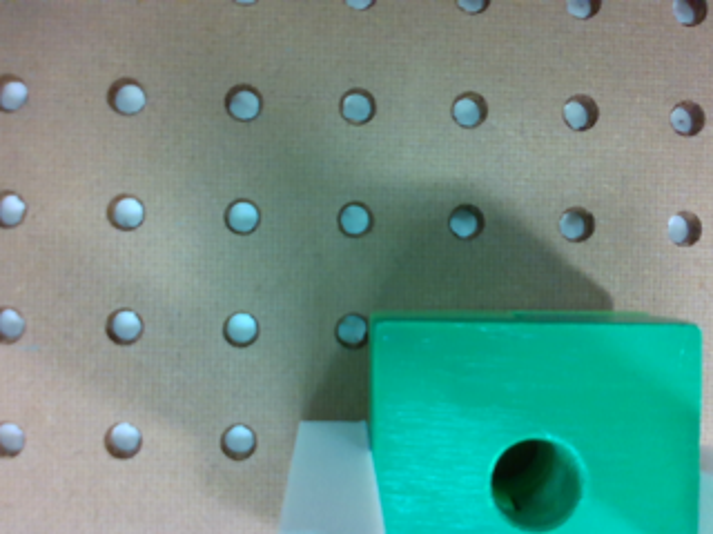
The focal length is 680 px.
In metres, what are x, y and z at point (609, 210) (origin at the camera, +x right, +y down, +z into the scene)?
(0.058, -0.013, 0.157)

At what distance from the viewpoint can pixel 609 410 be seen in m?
0.06

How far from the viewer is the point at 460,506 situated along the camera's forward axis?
0.12 meters

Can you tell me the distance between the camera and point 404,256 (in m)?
0.15

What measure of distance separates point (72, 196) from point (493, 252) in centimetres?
9.4

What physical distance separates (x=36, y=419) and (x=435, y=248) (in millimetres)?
96

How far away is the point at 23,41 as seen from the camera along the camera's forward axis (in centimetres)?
15.0

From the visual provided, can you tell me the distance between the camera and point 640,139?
0.16m

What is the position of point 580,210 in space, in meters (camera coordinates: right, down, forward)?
(0.051, -0.013, 0.157)

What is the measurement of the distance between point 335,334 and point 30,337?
0.07 metres

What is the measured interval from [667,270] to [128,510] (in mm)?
133

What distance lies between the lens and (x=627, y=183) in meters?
0.16

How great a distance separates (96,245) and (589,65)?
0.385 ft

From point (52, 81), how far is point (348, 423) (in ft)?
0.33

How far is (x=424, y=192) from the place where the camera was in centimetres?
15.5

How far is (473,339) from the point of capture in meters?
0.12

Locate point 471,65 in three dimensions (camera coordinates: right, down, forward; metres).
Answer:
(0.026, -0.045, 0.155)

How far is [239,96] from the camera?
0.507ft
